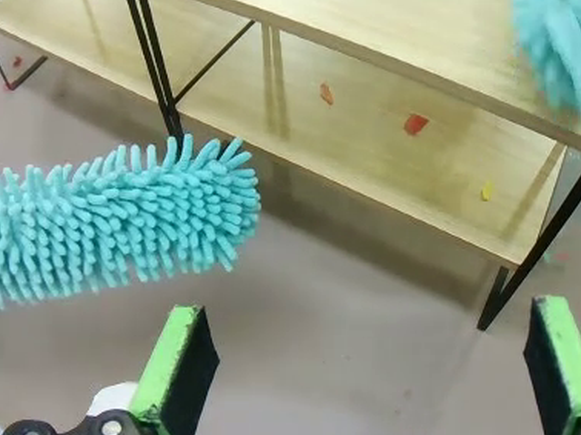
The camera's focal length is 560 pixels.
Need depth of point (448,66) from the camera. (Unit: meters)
Roughly 0.361 m from the viewpoint.
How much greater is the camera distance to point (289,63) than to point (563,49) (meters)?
Something like 0.307 m.
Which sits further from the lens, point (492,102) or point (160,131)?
Point (160,131) lies farther out.
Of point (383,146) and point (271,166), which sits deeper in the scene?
Point (271,166) is further.
